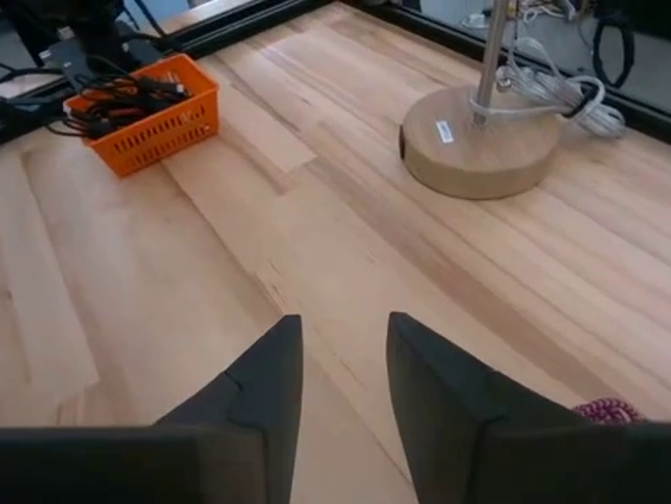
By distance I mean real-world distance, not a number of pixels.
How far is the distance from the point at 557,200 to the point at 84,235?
0.440 m

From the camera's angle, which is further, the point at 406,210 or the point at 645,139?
the point at 645,139

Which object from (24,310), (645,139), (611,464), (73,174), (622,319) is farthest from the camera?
(73,174)

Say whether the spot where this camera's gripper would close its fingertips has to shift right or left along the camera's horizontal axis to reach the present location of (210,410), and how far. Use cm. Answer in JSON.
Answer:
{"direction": "left", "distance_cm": 2.0}

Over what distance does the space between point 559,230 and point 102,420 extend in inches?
15.04

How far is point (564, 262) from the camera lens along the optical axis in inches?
14.35

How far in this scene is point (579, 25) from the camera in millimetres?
2477

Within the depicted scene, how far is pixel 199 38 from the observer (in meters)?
0.659

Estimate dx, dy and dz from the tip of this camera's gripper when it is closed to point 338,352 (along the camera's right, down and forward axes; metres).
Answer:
(-0.001, 0.053, 0.218)

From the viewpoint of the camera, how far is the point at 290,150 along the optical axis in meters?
0.487

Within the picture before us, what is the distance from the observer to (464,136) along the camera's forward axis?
1.387ft

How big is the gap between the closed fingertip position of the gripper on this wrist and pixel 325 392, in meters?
0.213

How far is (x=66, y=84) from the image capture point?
598 millimetres

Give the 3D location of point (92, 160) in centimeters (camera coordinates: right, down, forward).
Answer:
(-28.3, -10.7, 50.8)

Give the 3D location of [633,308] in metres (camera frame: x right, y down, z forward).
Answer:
(0.211, 0.040, 0.334)

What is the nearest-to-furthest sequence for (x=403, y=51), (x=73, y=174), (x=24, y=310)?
(x=24, y=310) < (x=73, y=174) < (x=403, y=51)

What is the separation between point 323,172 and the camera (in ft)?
1.501

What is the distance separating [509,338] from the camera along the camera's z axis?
0.326 metres

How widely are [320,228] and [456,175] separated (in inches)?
5.00

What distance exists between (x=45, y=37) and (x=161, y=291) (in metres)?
0.843

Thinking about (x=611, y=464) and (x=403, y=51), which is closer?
(x=611, y=464)

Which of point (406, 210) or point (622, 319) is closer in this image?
point (622, 319)

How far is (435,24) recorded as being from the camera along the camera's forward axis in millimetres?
615

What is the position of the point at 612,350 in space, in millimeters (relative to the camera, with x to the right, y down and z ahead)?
(186, 66, 314)

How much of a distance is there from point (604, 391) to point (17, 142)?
0.672 m

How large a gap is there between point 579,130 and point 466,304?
0.247 m

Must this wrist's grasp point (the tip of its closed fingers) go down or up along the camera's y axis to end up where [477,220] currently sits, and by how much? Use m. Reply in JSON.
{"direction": "up", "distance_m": 0.046}
